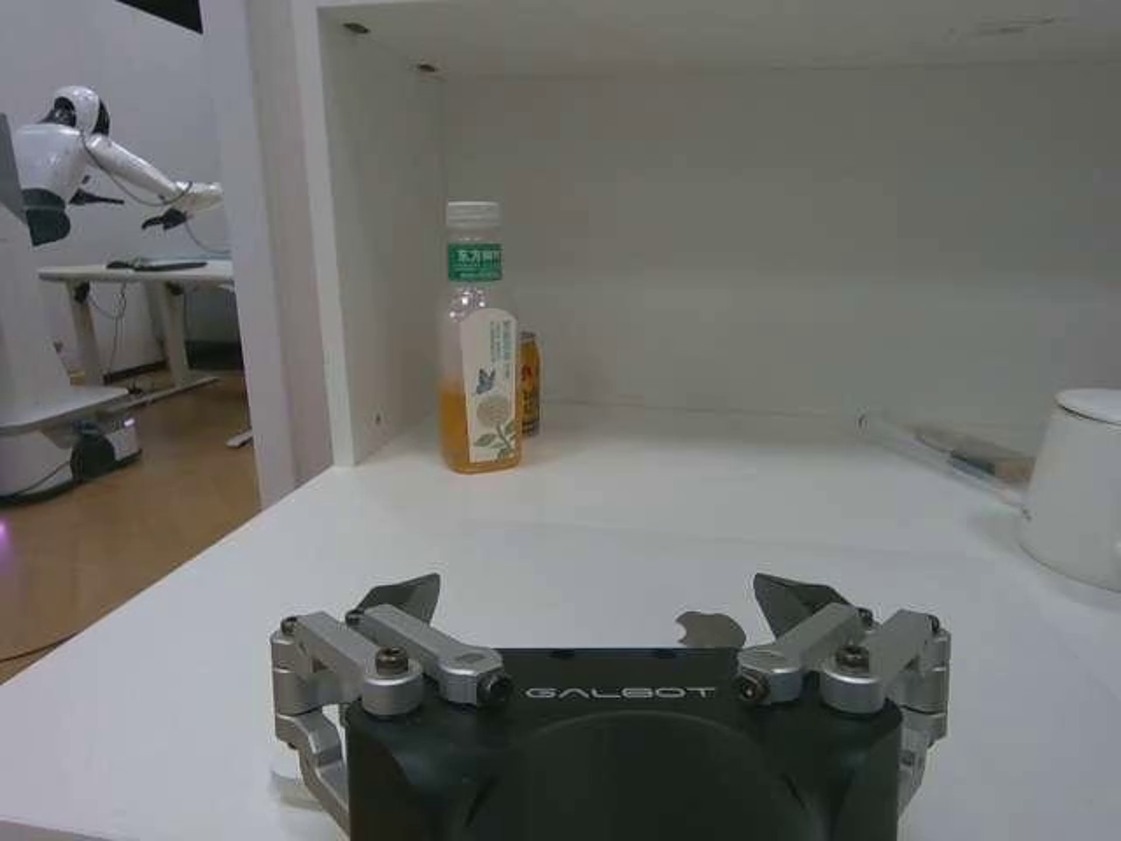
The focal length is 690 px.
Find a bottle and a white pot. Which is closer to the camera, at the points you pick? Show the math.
Bottle: pixel (480, 393), depth ≈ 52.2 cm
White pot: pixel (1072, 512), depth ≈ 38.1 cm
Compare the depths: 38.1 < 52.2
Answer: white pot
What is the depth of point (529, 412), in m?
0.623
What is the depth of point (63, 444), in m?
2.451
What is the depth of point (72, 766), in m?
0.248
